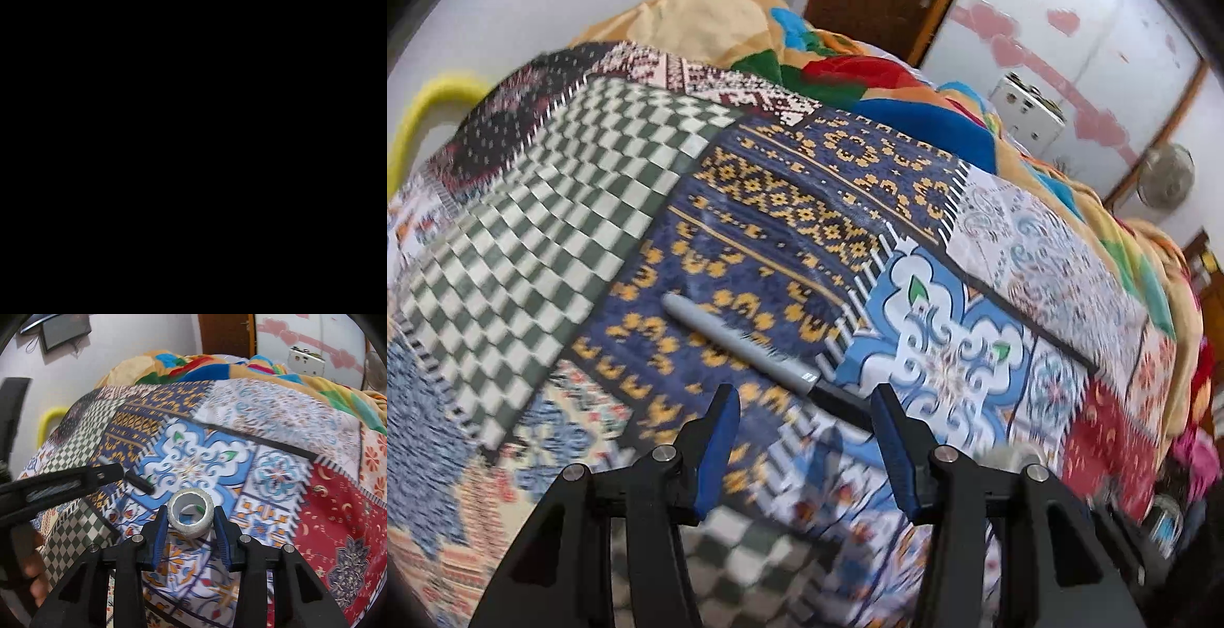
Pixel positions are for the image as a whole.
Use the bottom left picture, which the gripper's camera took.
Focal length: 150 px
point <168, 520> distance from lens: 10.7 cm
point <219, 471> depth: 16.9 cm
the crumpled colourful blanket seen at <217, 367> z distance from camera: 23.1 cm
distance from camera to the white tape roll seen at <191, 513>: 13.6 cm
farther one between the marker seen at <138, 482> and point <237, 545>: the marker seen at <138, 482>
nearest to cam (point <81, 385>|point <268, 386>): point <268, 386>
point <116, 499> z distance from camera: 17.0 cm
